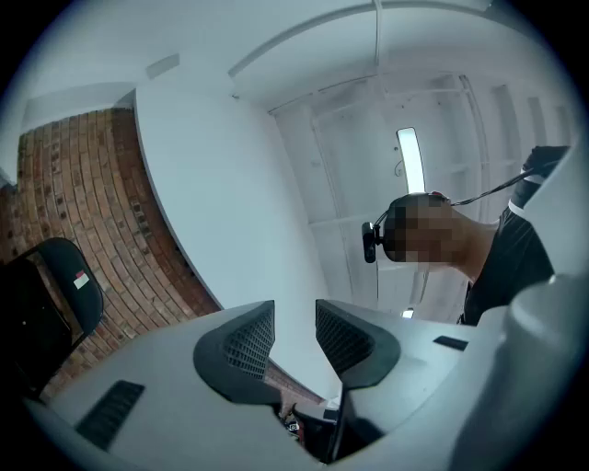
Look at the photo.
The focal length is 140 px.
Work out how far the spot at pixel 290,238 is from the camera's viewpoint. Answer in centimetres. 158.1 cm
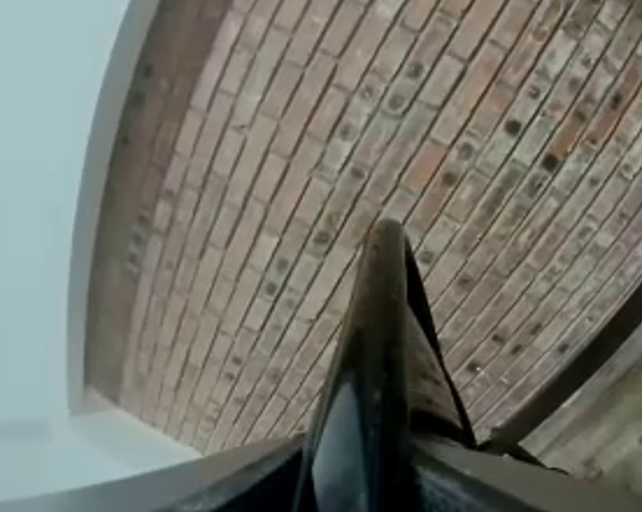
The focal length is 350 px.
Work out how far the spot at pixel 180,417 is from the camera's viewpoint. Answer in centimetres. 118.4 cm
